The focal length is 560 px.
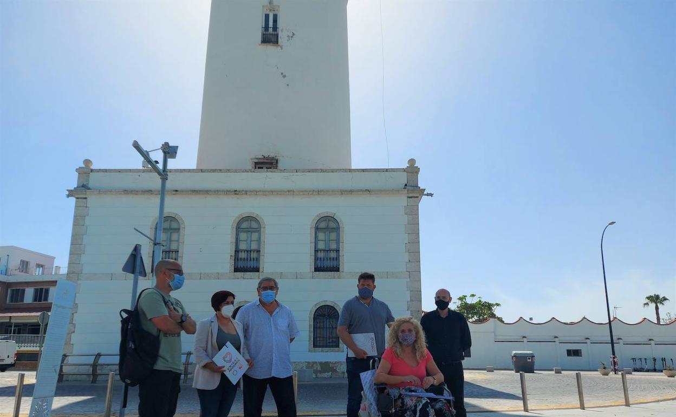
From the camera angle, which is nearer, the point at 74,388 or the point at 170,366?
the point at 170,366

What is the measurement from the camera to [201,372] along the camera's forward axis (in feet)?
17.9

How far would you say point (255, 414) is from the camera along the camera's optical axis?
5.55 meters

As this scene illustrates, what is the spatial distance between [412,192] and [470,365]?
18.3 m

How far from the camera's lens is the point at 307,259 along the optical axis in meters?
17.1

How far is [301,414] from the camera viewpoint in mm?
9500

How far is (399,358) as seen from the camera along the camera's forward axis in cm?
546

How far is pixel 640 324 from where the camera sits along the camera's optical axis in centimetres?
3294

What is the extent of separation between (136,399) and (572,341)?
92.2 feet

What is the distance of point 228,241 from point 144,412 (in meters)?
12.7

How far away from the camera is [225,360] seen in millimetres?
5363

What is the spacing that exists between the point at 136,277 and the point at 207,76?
1259 centimetres

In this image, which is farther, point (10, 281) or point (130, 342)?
point (10, 281)

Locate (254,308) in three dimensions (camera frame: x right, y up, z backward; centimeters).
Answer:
(-88, -106, -589)

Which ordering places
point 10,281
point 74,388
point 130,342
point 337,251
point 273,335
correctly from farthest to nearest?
point 10,281
point 337,251
point 74,388
point 273,335
point 130,342

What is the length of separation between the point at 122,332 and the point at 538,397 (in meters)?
10.6

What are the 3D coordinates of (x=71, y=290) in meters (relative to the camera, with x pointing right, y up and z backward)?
(-3.84, -1.18, -8.02)

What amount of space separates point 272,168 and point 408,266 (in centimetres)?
596

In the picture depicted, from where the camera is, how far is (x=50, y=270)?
176ft

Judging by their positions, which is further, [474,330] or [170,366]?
[474,330]

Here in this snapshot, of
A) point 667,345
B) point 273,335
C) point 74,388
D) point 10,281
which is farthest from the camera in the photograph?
point 10,281

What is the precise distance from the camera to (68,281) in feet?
26.1

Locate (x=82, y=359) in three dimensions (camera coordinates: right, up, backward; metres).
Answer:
(-7.56, -4.46, -16.44)
